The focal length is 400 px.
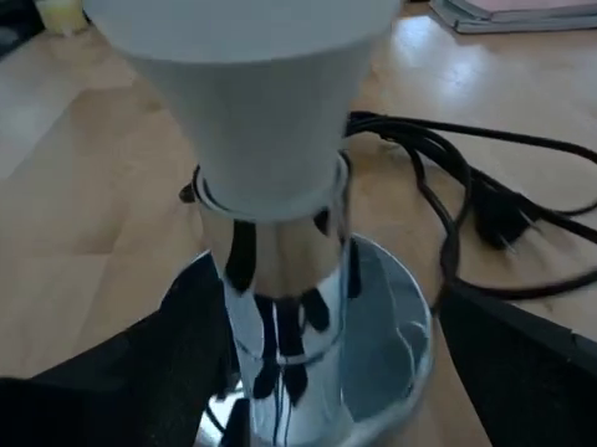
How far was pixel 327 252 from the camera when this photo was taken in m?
0.087

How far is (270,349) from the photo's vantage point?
0.098 meters

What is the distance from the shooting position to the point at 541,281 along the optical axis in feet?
0.602

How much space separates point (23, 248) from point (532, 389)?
0.221 meters

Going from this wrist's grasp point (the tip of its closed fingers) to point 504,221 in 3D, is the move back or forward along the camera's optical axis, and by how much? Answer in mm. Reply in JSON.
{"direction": "forward", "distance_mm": 88}

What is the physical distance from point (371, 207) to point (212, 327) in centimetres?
14.5

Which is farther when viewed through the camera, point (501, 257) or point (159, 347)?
point (501, 257)

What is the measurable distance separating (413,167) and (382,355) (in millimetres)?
147

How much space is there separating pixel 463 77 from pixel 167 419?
384 mm

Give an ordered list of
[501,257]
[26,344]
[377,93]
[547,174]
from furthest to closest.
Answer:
[377,93]
[547,174]
[501,257]
[26,344]

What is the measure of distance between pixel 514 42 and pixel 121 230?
1.492ft

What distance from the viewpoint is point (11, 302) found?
17.2cm

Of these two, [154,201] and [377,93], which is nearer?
[154,201]

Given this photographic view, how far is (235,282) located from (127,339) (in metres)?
0.026

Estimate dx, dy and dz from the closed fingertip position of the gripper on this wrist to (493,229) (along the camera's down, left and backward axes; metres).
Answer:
(-0.016, -0.087, -0.088)

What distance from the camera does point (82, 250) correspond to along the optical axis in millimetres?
197

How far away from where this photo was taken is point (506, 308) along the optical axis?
0.085m

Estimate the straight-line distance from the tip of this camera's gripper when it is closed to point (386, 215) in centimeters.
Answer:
11.7

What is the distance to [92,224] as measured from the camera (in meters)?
0.213

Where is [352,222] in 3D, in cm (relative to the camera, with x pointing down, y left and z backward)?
(0.0, -2.8, -21.2)

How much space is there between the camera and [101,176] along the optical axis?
0.817 ft

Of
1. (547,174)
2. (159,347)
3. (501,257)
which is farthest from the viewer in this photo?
(547,174)

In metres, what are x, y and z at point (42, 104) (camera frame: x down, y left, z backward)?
(-0.102, 0.218, -0.337)

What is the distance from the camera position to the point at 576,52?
421mm

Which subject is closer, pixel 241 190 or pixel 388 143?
pixel 241 190

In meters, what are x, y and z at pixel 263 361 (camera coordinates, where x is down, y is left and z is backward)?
(0.035, 0.009, -0.101)

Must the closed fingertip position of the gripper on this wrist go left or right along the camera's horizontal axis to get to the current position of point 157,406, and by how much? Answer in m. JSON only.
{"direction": "left", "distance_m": 0.033}
